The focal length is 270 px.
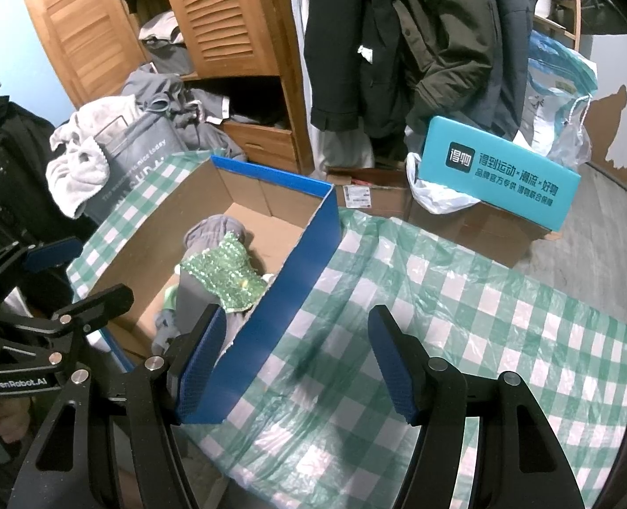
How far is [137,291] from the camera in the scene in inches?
13.82

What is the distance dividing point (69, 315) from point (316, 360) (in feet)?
0.844

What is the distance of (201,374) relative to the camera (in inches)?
3.29

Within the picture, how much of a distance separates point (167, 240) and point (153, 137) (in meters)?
0.393

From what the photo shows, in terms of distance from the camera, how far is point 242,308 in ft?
0.879

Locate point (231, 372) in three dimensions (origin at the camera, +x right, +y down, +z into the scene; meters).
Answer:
(-0.079, 0.116, 0.240)

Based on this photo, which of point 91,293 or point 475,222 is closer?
point 91,293

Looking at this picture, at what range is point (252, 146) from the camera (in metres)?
0.972

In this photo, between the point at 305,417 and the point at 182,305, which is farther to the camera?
the point at 182,305

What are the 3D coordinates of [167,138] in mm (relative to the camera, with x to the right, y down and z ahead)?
(-390, -311, 608)

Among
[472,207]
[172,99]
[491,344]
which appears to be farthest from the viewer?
[172,99]

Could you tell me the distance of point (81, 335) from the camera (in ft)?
0.313

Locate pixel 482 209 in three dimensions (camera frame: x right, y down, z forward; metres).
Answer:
(0.352, -0.089, 0.482)

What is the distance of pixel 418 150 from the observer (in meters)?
0.563

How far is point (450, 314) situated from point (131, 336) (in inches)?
17.90

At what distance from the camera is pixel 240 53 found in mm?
623

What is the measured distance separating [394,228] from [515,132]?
0.321m

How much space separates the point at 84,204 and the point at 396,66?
0.754 m

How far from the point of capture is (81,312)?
10.2 cm

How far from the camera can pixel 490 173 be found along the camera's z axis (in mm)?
421

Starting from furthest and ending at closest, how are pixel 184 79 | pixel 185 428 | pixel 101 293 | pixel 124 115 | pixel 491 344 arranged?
pixel 184 79 → pixel 124 115 → pixel 491 344 → pixel 185 428 → pixel 101 293

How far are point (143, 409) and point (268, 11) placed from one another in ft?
2.606
